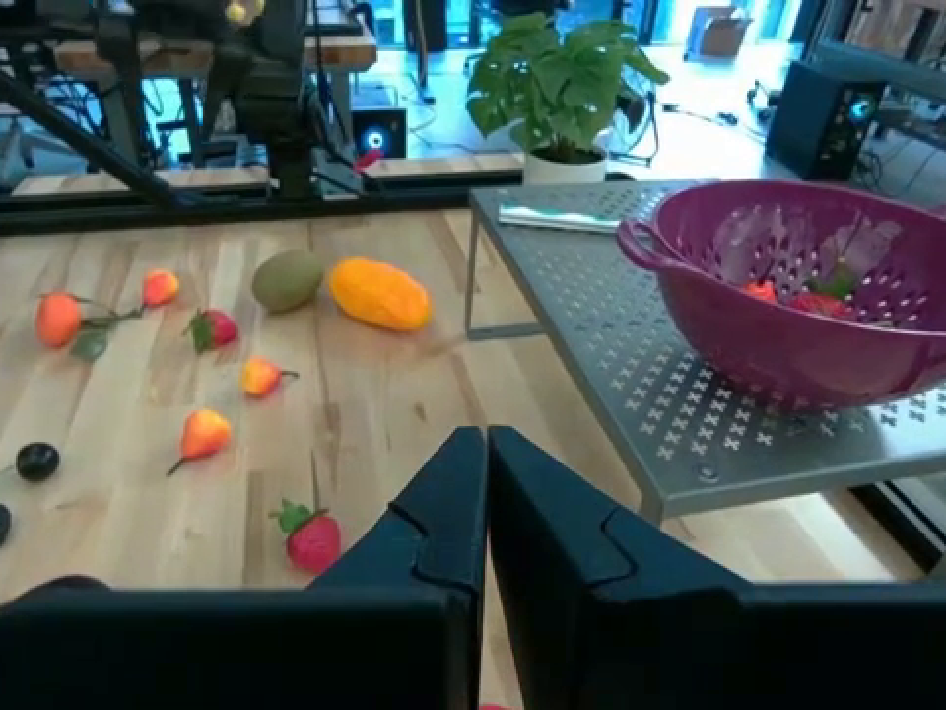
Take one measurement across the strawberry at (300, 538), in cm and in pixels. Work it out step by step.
True size ≈ 3.2 cm
Endpoints: (286, 553), (326, 513)
Apparent size = √((326 - 286)² + (553 - 513)²) = 57 px
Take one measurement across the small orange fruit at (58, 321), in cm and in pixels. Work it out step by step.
True size ≈ 4.5 cm
Endpoints: (58, 292), (58, 346)
Apparent size = 346 - 292 = 54 px
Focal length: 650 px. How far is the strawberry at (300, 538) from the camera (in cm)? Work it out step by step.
Distance from the camera = focal length × true size / apparent size = 650 × 3.2 / 57 = 36.5 cm
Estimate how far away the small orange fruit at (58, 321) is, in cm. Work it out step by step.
Distance from the camera = focal length × true size / apparent size = 650 × 4.5 / 54 = 54.2 cm
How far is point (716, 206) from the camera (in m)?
0.334
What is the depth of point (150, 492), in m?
0.424
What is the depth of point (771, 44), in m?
4.745
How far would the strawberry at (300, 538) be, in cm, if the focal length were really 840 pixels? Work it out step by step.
Distance from the camera = focal length × true size / apparent size = 840 × 3.2 / 57 = 47.2 cm
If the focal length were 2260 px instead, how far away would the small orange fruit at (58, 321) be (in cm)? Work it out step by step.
Distance from the camera = focal length × true size / apparent size = 2260 × 4.5 / 54 = 188.3 cm
